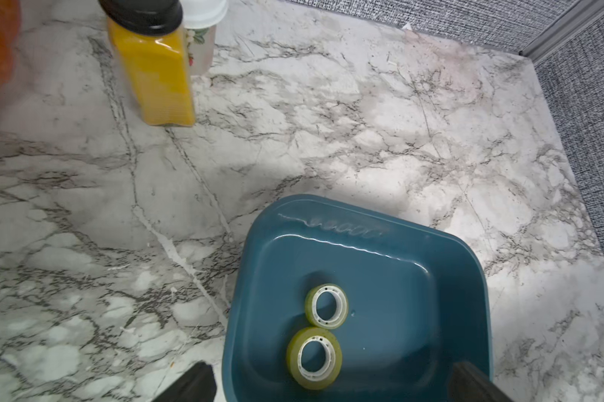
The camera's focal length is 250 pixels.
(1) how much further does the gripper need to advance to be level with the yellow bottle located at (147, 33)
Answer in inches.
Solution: Around 4.8 in
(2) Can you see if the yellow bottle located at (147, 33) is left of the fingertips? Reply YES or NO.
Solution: YES
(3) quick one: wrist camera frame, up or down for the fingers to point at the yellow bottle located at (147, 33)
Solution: Up
